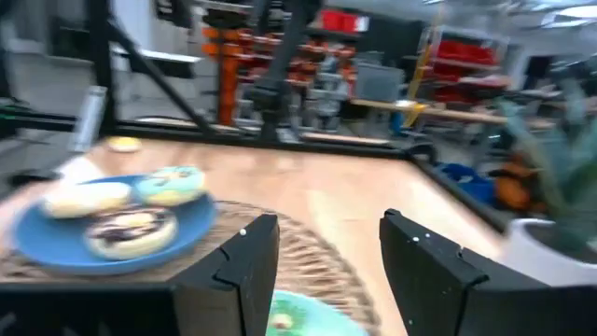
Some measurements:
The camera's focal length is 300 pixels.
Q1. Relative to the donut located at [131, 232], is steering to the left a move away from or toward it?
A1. Toward

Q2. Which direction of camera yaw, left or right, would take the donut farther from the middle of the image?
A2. Right

